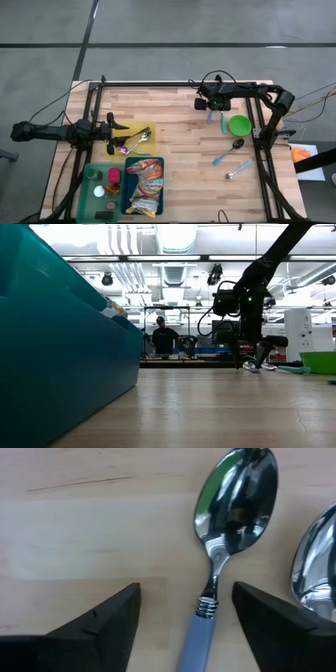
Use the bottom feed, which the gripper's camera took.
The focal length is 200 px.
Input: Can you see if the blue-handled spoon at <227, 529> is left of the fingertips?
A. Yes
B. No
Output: B. No
